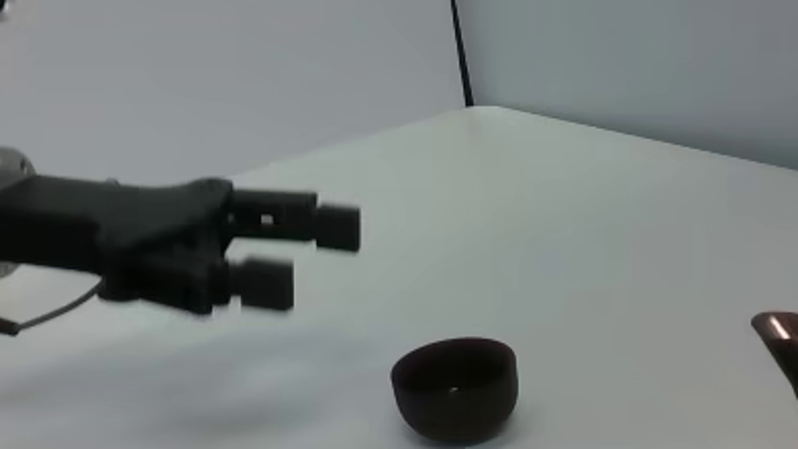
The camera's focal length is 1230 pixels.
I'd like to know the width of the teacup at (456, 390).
48 mm
